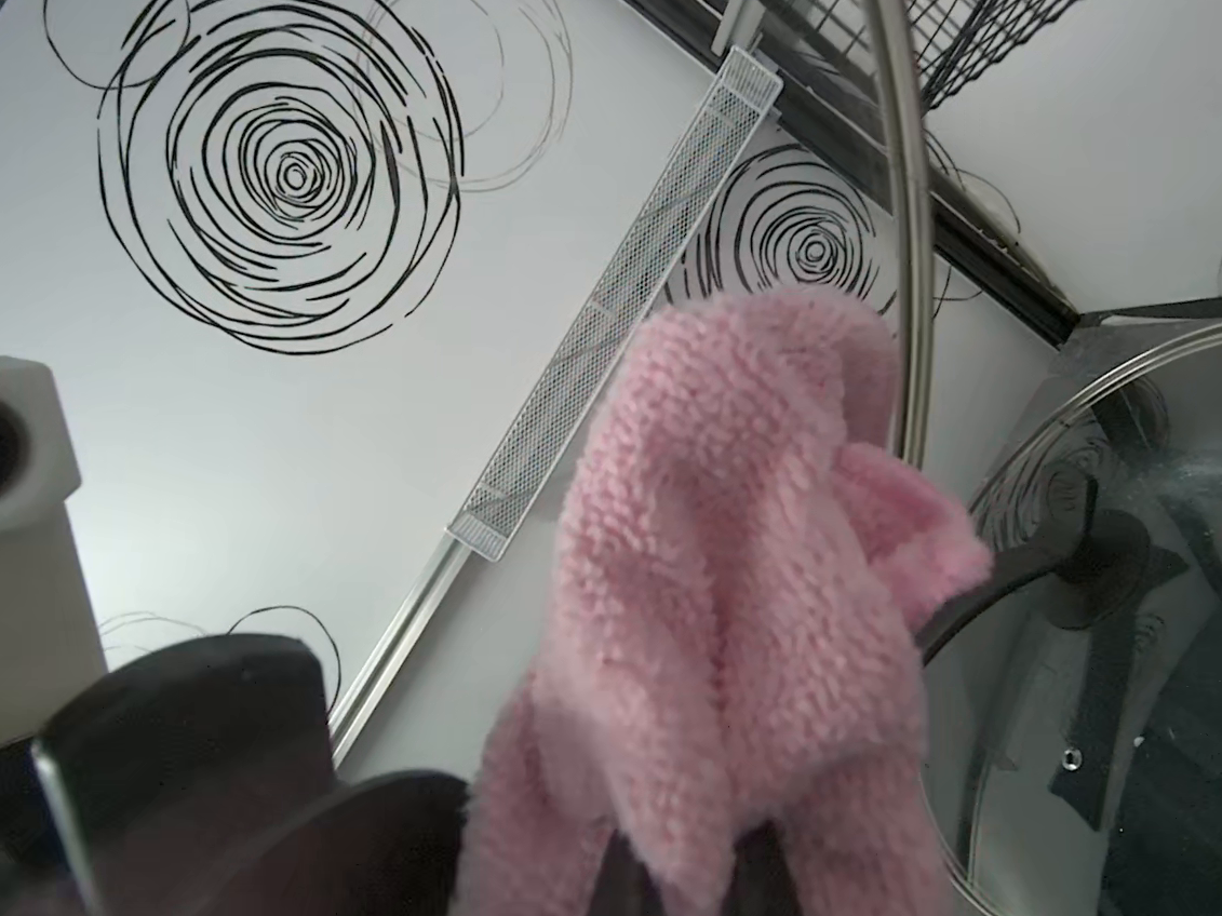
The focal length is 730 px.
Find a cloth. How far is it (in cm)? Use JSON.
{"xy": [721, 633], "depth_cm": 9.0}
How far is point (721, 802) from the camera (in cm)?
7.8
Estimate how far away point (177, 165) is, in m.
0.646
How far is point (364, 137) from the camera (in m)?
0.662
